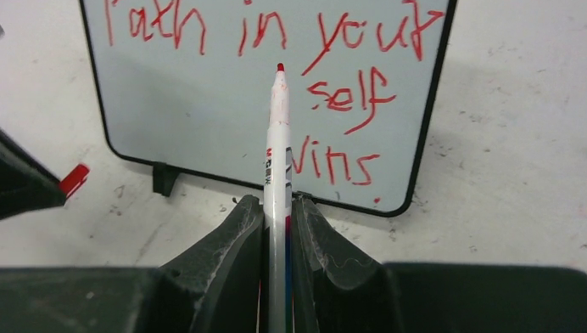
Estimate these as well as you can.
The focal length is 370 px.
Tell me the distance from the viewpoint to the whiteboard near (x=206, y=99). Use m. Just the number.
0.314
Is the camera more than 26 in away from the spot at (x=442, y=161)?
No
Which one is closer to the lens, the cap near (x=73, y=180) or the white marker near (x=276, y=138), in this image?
white marker
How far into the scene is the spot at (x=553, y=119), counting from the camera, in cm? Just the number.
35.5
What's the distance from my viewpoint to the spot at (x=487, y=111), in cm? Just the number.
36.7
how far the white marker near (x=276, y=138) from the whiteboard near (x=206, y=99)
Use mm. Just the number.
191
